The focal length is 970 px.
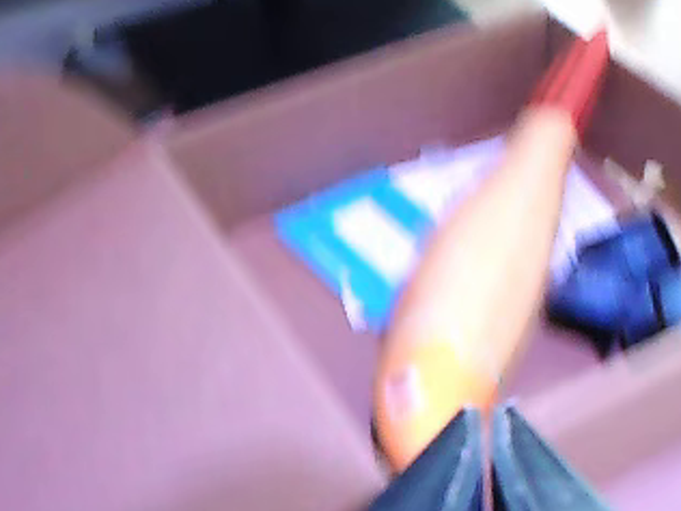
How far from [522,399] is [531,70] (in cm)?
18.7

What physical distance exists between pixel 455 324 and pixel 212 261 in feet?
0.295

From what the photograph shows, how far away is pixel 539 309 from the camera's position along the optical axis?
1.324 ft

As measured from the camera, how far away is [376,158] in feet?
1.538

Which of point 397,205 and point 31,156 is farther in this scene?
point 397,205

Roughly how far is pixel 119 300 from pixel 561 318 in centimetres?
17.2

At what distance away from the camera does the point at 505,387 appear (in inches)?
15.06

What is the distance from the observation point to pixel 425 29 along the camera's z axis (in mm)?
576

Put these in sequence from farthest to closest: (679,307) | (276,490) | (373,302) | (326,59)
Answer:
(326,59) > (373,302) > (679,307) > (276,490)

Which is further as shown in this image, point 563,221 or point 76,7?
point 76,7

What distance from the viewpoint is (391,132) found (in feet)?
1.520

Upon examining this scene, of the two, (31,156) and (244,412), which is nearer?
(244,412)

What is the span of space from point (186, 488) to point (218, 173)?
162 millimetres

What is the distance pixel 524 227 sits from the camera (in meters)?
0.379

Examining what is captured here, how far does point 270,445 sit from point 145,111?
0.289 meters

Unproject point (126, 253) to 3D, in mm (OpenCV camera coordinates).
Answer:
(-79, -1, 376)

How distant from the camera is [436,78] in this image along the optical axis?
1.495ft

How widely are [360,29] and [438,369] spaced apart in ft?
1.022

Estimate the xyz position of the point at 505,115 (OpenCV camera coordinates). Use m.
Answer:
(0.085, -0.073, 0.496)

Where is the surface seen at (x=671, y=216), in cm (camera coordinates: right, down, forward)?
(15.4, -1.8, 44.1)

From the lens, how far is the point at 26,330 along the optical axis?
37.0 centimetres

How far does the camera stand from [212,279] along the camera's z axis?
351 millimetres

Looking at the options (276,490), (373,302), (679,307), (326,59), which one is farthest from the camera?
(326,59)
